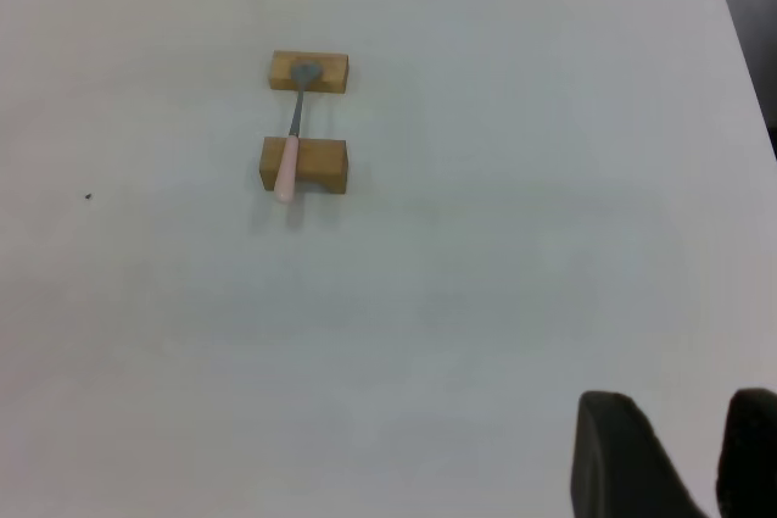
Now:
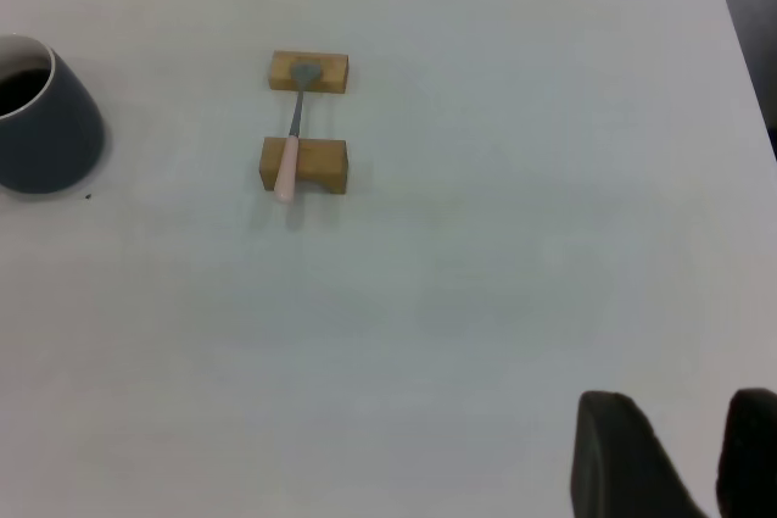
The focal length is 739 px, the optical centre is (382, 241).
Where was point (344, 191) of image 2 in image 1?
[343, 191]
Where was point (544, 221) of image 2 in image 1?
[544, 220]
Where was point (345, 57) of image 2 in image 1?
[345, 57]
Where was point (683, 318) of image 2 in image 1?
[683, 318]
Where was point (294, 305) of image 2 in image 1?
[293, 304]
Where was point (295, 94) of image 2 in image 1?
[295, 94]
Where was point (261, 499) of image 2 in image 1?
[260, 498]
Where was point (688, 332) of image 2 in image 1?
[688, 331]
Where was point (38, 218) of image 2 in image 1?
[38, 218]
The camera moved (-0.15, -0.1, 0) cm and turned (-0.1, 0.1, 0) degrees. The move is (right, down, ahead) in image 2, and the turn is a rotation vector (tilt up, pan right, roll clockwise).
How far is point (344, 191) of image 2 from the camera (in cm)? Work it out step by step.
In image 1: (343, 191)
Lens distortion: small
Without the rotation = (343, 191) rotated by (0.1, -0.1, 0) degrees = (342, 190)
Parallax in x = 342 - 344 = -2 px, too small to triangulate
Depth by eye: about 56.2 cm
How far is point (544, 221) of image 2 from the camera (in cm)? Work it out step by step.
In image 1: (544, 220)
Lens distortion: small
Without the rotation = (544, 220) rotated by (0.1, -0.1, 0) degrees = (543, 219)
Parallax in y = 219 - 221 = -2 px, too small to triangulate
Depth by eye: about 55.1 cm
